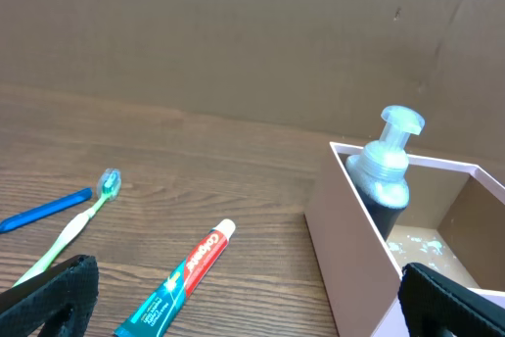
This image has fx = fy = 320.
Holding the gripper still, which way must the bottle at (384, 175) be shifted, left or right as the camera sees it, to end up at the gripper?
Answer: left
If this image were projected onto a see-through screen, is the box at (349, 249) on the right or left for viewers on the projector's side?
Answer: right
